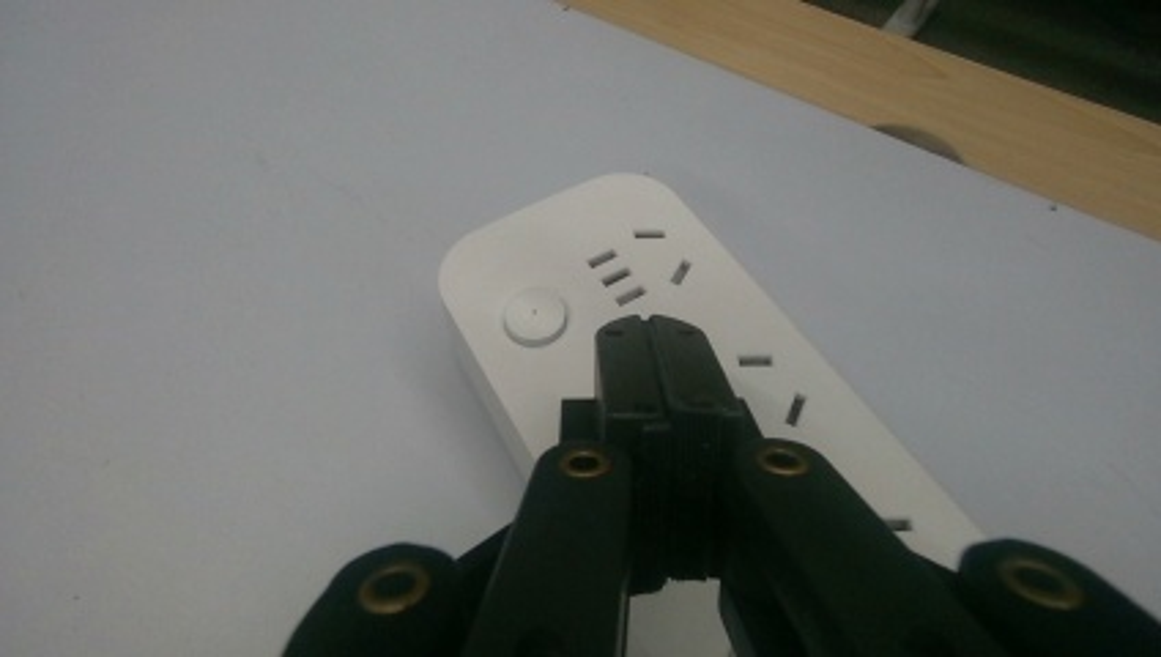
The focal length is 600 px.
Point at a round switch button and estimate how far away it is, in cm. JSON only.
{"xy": [535, 310], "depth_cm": 13.6}
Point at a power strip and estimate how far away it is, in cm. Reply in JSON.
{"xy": [606, 253], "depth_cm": 14.6}
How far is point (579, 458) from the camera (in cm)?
6.9
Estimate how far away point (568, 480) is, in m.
0.064
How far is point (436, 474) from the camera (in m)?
0.150
